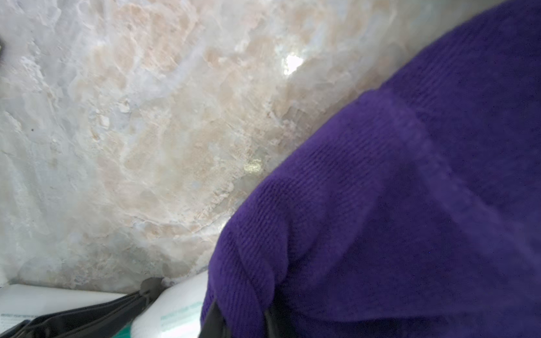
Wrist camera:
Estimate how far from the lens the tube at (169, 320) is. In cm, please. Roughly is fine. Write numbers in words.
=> Eleven centimetres
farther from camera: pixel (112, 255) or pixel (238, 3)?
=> Pixel (112, 255)
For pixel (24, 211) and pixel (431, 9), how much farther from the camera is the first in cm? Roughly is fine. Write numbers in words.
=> Seven centimetres
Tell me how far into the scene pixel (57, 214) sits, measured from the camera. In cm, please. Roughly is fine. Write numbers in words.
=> Fourteen centimetres
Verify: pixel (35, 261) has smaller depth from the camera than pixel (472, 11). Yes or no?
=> No
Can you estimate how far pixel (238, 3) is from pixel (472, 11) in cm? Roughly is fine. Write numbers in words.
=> Eight centimetres
